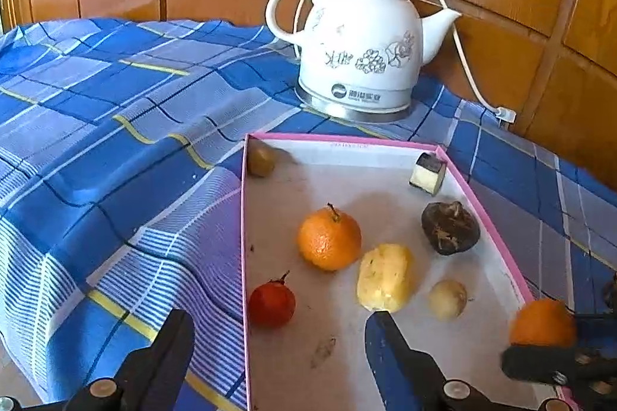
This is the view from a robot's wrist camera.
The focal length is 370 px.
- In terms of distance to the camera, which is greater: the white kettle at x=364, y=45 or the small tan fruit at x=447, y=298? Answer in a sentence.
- From the camera's viewpoint, the farther of the white kettle at x=364, y=45 and the small tan fruit at x=447, y=298 is the white kettle.
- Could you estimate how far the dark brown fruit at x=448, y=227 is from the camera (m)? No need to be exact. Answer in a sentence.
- The distance from the camera to the dark brown fruit at x=448, y=227 is 0.25 m.
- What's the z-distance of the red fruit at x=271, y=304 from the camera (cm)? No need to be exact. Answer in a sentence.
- In this image, the depth of the red fruit at x=271, y=304 is roughly 19 cm.
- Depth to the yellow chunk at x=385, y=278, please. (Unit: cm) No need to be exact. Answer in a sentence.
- The distance from the camera to the yellow chunk at x=385, y=278 is 21 cm.
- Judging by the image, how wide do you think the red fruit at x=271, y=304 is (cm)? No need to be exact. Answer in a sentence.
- The red fruit at x=271, y=304 has a width of 3 cm.
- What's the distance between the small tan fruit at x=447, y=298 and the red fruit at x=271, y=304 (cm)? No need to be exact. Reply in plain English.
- Straight-line distance, the small tan fruit at x=447, y=298 to the red fruit at x=271, y=304: 11 cm.
